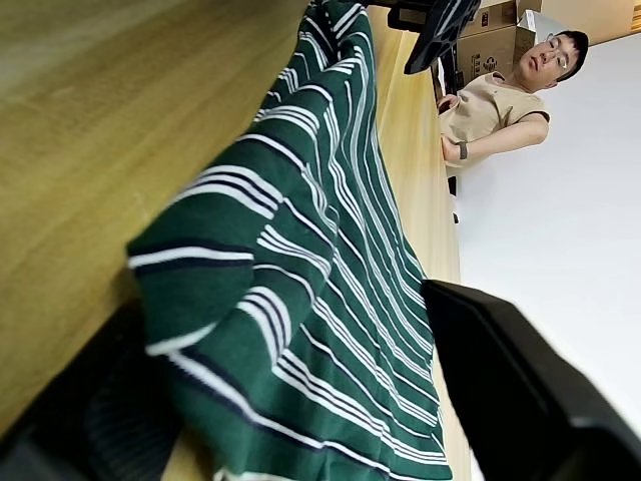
1. Give me the range from the camera to pixel (74, 35). [inches]
Approximately 2.8 in.
2. How far does the camera sit from pixel (268, 315)? [inches]
Approximately 3.5 in.
3. is pixel (191, 223) further away than 7.2 in from cam
(Y/N)
N.
